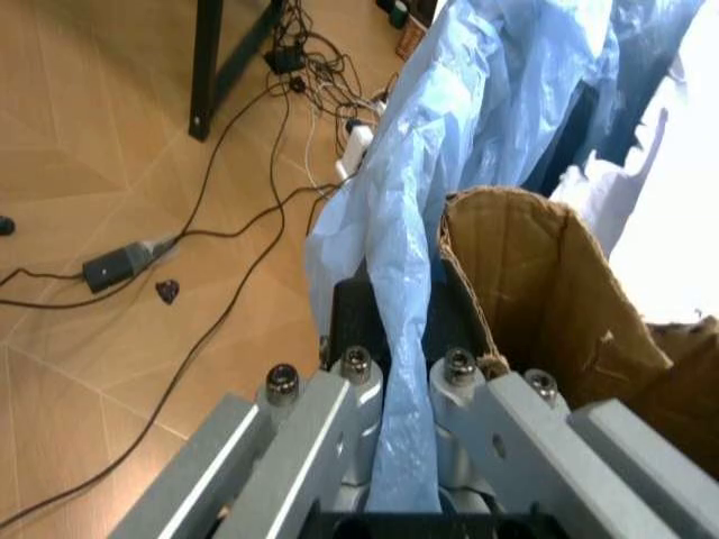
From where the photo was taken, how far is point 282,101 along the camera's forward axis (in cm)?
146.9

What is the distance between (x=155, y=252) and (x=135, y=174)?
226 mm

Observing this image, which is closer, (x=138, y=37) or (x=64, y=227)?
(x=64, y=227)

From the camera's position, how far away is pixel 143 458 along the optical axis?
0.775 meters

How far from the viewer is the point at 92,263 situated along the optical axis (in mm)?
878

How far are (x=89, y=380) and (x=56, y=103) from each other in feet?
2.199

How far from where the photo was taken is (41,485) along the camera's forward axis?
69.2 cm

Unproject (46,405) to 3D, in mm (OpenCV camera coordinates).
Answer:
(-644, 201, 746)

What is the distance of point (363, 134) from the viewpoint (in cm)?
130.1

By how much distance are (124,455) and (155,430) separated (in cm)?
6.6

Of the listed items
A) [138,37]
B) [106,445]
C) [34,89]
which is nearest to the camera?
[106,445]

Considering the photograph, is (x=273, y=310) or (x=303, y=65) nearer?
(x=273, y=310)

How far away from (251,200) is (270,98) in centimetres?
43.3

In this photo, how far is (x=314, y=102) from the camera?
155.1 cm

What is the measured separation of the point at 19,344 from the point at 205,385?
380mm

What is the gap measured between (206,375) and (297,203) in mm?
548

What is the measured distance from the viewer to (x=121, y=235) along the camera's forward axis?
0.963 metres

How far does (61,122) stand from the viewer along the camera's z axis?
103.1 centimetres

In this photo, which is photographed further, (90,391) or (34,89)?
(34,89)

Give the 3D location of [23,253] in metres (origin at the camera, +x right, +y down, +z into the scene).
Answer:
(-0.790, -0.041, 0.850)

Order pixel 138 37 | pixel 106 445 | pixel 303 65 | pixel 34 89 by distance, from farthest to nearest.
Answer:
pixel 303 65, pixel 138 37, pixel 34 89, pixel 106 445

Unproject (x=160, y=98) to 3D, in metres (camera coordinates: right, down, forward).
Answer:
(-0.668, -0.449, 1.217)

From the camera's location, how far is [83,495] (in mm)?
709
